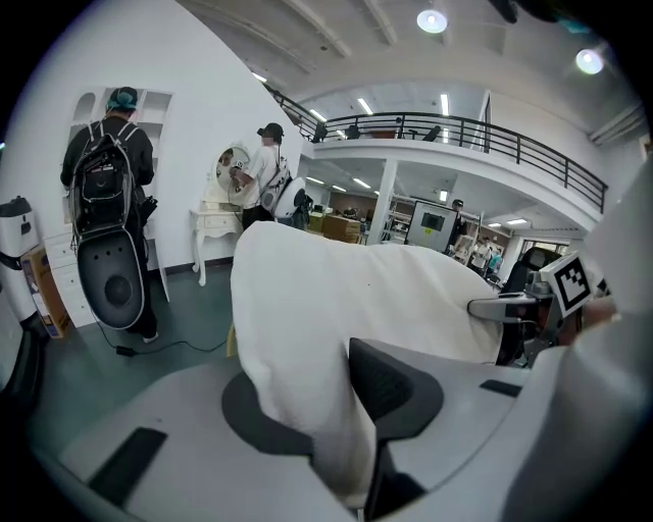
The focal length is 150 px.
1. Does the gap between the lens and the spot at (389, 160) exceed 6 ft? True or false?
True
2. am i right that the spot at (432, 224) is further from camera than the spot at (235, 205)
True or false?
False
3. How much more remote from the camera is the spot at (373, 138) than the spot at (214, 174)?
6.2 ft
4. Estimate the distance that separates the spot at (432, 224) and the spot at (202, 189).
8.1 ft
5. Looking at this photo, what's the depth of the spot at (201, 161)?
4.0 ft
